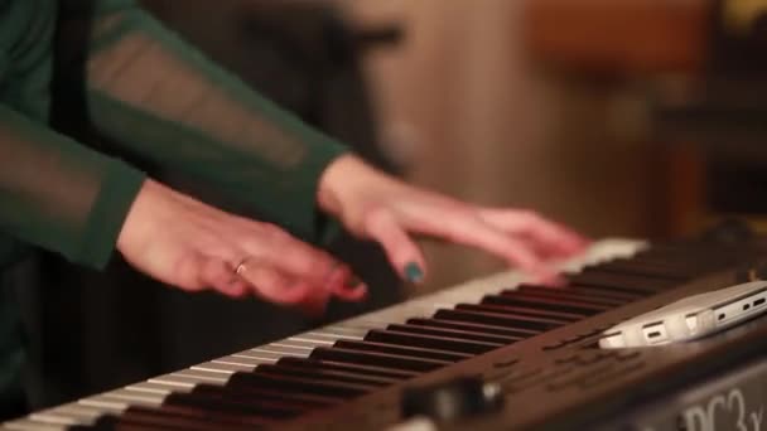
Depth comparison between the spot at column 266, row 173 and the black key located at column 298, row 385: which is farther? spot at column 266, row 173
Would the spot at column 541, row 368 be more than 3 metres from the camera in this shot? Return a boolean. False
